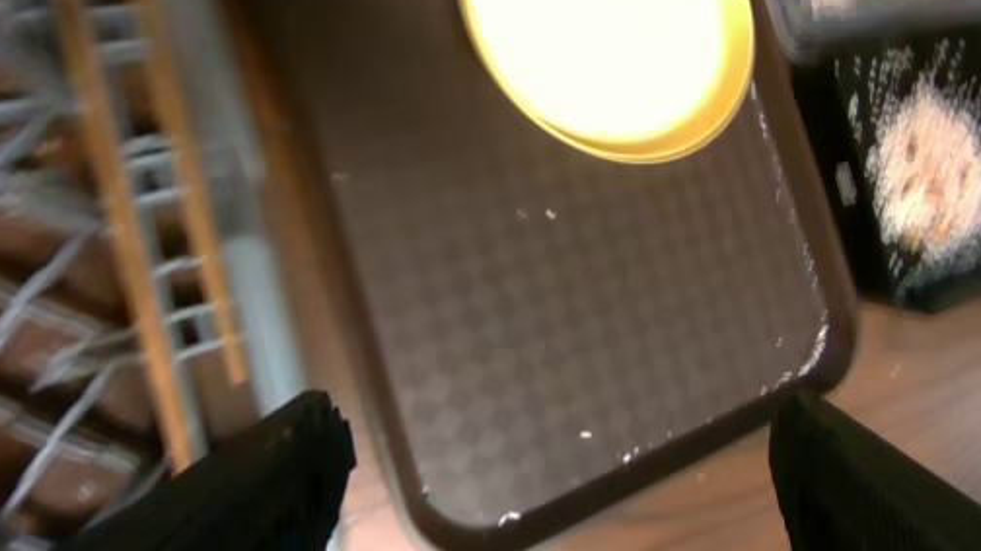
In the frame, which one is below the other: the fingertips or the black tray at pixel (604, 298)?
the fingertips
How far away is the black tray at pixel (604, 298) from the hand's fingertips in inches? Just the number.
10.0
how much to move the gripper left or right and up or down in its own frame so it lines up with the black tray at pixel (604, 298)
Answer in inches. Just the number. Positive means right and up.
(1.2, -5.0)
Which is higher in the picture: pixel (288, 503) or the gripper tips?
the gripper tips
